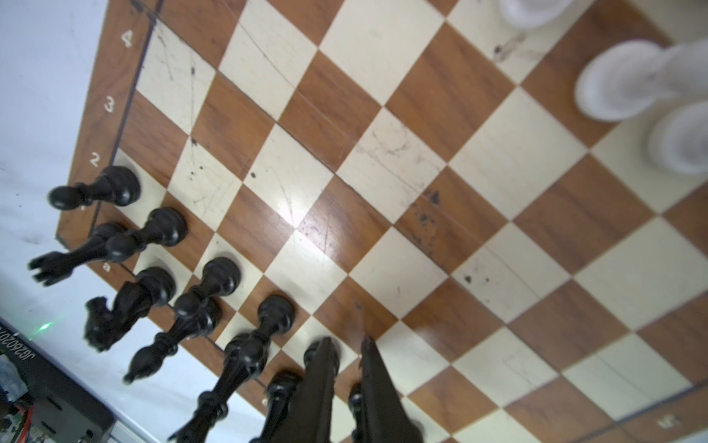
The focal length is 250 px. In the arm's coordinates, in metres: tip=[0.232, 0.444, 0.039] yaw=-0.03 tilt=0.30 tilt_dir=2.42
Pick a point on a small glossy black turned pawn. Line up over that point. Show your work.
Small glossy black turned pawn: at (163, 231)
Spot straight below the gripper: (346, 335)
Error right in the picture ~ -0.072 m
Error up in the picture ~ 0.040 m
Picture right, in the arm's axes = (cos(yaw), sin(yaw)) = (cos(-0.03), sin(-0.03)) = (1.000, -0.030)
Picture up, in the arm's axes = (-sin(yaw), cos(yaw)) = (0.030, 1.000)
Move = error right * picture right + error up * picture up = -0.072 * (1.000, -0.030) + 0.040 * (0.030, 1.000) = (-0.071, 0.042) m
Target = tip + move = (0.232, 0.444) + (-0.071, 0.042) = (0.161, 0.486) m
Distance to move = sqrt((-0.071)**2 + 0.042**2) = 0.082 m
Lined up before the move (within 0.02 m)? 0.082 >= 0.02, so no
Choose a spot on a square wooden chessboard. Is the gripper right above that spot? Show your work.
Square wooden chessboard: at (372, 150)
Spot straight below the gripper: (346, 335)
Error right in the picture ~ 0.009 m
Error up in the picture ~ 0.070 m
Picture right, in the arm's axes = (cos(yaw), sin(yaw)) = (cos(-0.03), sin(-0.03)) = (1.000, -0.030)
Picture up, in the arm's axes = (-sin(yaw), cos(yaw)) = (0.030, 1.000)
Move = error right * picture right + error up * picture up = 0.009 * (1.000, -0.030) + 0.070 * (0.030, 1.000) = (0.011, 0.070) m
Target = tip + move = (0.232, 0.444) + (0.011, 0.070) = (0.243, 0.514) m
Distance to move = sqrt(0.011**2 + 0.070**2) = 0.071 m
Lined up (within 0.02 m)? 0.071 >= 0.02, so no
